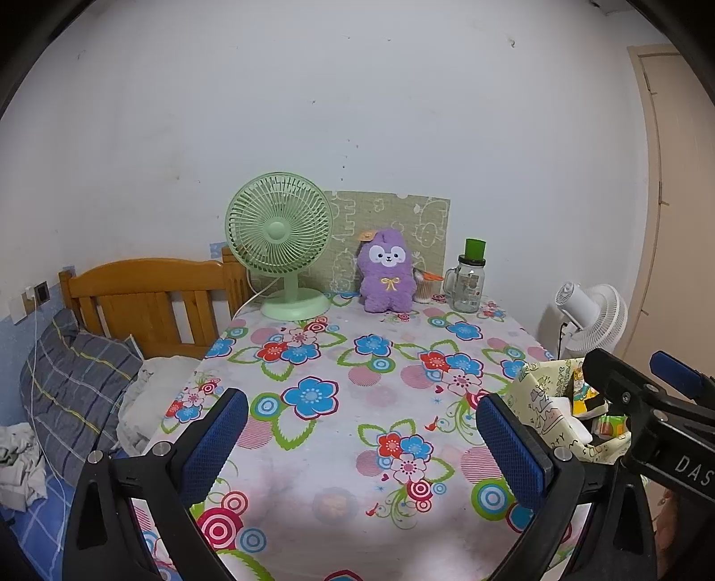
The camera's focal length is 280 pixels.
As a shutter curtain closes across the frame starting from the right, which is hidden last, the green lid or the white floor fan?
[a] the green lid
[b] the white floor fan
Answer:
[a]
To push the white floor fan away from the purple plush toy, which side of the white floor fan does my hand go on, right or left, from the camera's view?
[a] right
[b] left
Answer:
[b]
